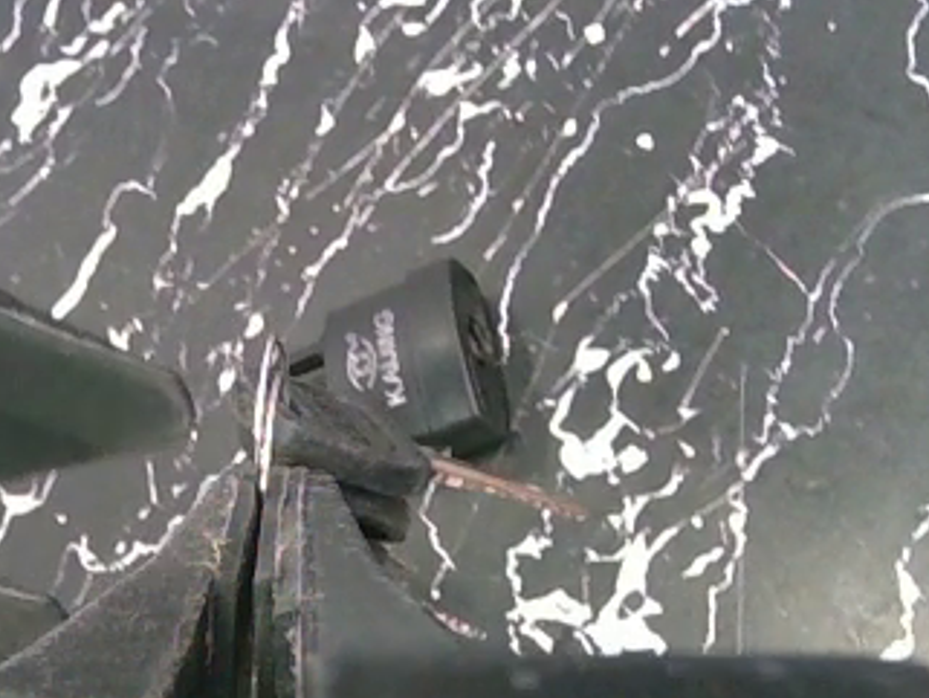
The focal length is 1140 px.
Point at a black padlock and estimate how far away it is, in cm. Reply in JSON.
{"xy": [412, 351], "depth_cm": 33.8}
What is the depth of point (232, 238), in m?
0.428
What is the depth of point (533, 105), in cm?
38.3
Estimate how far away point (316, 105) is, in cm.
43.1
